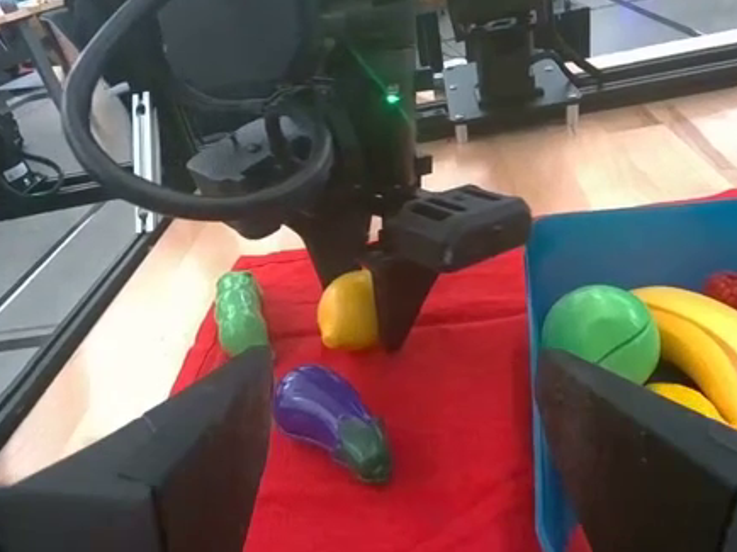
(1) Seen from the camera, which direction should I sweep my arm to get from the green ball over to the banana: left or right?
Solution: right
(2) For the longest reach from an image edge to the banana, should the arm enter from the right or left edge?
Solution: left
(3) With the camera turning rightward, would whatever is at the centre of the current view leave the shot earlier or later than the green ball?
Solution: earlier
